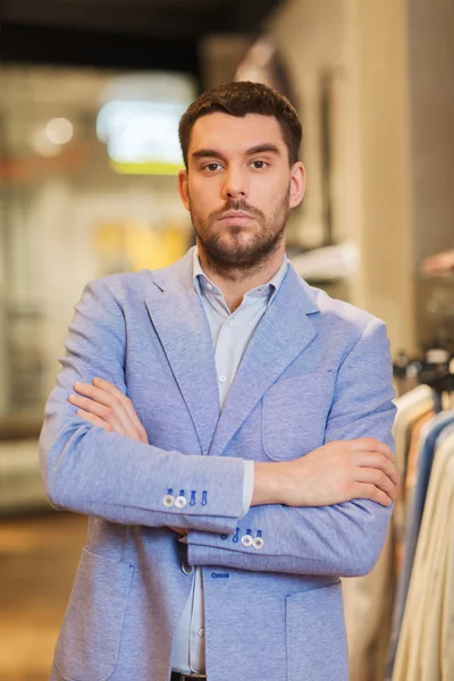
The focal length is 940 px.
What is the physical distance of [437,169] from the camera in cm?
399

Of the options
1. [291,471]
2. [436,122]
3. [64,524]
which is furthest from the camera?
[64,524]

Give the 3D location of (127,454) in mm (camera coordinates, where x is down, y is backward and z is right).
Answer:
(203, -1667, -177)

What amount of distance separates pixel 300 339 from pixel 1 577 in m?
5.02

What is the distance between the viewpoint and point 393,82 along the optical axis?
13.4ft

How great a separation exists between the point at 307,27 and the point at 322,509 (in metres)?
4.87

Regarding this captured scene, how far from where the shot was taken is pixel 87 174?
9.23 m

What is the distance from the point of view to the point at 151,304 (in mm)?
1932

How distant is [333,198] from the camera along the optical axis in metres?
5.48

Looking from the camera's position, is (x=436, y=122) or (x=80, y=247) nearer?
(x=436, y=122)

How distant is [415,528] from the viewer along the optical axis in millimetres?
2496

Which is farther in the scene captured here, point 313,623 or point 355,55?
point 355,55

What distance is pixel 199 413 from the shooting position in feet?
5.89

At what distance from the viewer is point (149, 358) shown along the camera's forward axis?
1870 mm

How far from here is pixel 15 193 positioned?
29.1 feet

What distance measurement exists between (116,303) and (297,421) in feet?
1.50

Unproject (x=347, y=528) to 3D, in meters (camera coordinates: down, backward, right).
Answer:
(0.34, -1.71, 0.22)

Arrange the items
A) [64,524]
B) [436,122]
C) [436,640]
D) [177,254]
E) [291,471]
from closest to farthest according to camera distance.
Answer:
1. [291,471]
2. [436,640]
3. [436,122]
4. [64,524]
5. [177,254]

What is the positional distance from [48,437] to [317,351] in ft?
1.81

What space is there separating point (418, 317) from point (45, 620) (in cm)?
293

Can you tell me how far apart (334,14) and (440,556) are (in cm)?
403

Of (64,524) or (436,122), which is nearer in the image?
(436,122)

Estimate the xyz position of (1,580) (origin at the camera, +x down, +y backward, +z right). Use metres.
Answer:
(1.60, -6.23, -1.50)
